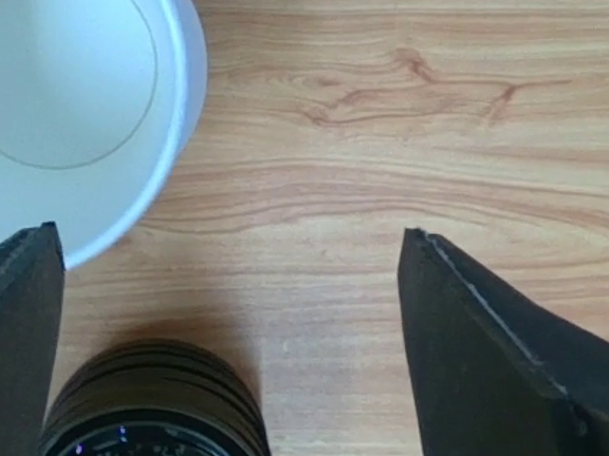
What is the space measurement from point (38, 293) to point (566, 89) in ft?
0.987

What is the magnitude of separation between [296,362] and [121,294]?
0.079 meters

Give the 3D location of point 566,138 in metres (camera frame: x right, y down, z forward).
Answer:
(0.107, -0.038, 0.388)

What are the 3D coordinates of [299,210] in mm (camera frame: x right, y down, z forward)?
(-3, -8, 386)

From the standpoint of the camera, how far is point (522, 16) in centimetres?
37.7

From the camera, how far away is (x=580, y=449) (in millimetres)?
74

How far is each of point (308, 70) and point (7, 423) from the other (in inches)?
10.93

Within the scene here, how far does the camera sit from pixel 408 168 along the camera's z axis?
386mm

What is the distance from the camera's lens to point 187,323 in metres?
0.392

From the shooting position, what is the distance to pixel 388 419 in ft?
1.336

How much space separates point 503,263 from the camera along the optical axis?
39.7 centimetres

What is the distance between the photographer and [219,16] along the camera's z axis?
367mm

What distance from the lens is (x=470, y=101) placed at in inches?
15.03

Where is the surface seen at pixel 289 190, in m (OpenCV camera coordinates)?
(-0.007, -0.016, 0.383)

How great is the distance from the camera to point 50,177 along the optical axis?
0.271 meters
